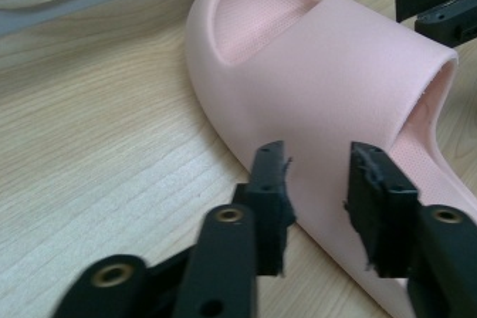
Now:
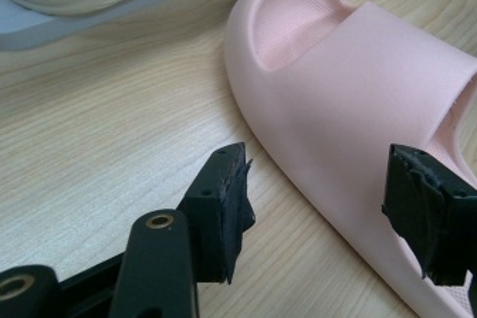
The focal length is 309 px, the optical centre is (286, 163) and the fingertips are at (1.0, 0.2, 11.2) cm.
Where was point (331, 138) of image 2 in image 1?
[295, 135]
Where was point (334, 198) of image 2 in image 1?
[302, 199]
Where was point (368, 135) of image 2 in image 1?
[333, 131]
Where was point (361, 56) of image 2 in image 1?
[325, 47]
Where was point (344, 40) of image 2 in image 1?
[307, 31]
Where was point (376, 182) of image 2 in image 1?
[341, 179]
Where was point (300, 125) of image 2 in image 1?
[262, 122]
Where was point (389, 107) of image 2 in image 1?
[354, 100]
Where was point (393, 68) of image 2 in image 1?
[358, 59]
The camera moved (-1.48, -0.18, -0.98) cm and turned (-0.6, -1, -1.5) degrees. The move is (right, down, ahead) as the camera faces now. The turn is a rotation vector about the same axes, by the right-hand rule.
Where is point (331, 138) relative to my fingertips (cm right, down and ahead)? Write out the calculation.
Same point in image 1: (295, 135)
Lens distortion: small
With the camera's turn undone = (295, 135) rotated by (0.6, 1, 1.5) degrees = (301, 132)
Disparity in x = 301 - 331 = -30 px
Pixels from centre = 301 - 286 = 15 px
Depth = (focal length × move right - pixels from centre × move ahead) / disparity = (309 × (-1.48) - 15 × (-0.98)) / (-30) = (-457.32 - (-14.7)) / (-30) = -442.62 / (-30) = 14.8 cm
Right of the camera = (x - centre x) × depth / focal length = (331 - 286) × 14.8 / 309 = 2.2 cm
Down from the camera = (y - centre y) × depth / focal length = (138 - 163) × 14.8 / 309 = -1.2 cm
From the fingertips = (right, down, depth) - fingertips = (2.2, -1.2, 14.8) - (1.0, 0.2, 11.2) = (1.2, -1.4, 3.6) cm
If I closed now, would that point be between the fingertips? no
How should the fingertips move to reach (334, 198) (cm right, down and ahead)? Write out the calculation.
Same point in image 1: (302, 199)
Lens distortion: small
With the camera's turn undone = (302, 199) rotated by (0.6, 1, 1.5) degrees = (306, 196)
Disparity in x = 306 - 334 = -28 px
Pixels from centre = 306 - 286 = 20 px
Depth = (focal length × move right - pixels from centre × move ahead) / disparity = (309 × (-1.48) - 20 × (-0.98)) / (-28) = (-457.32 - (-19.6)) / (-28) = -437.72 / (-28) = 15.6 cm
Right of the camera = (x - centre x) × depth / focal length = (334 - 286) × 15.6 / 309 = 2.4 cm
Down from the camera = (y - centre y) × depth / focal length = (198 - 163) × 15.6 / 309 = 1.8 cm
From the fingertips = (right, down, depth) - fingertips = (2.4, 1.8, 15.6) - (1.0, 0.2, 11.2) = (1.4, 1.6, 4.4) cm
If I closed now, would that point be between the fingertips? no
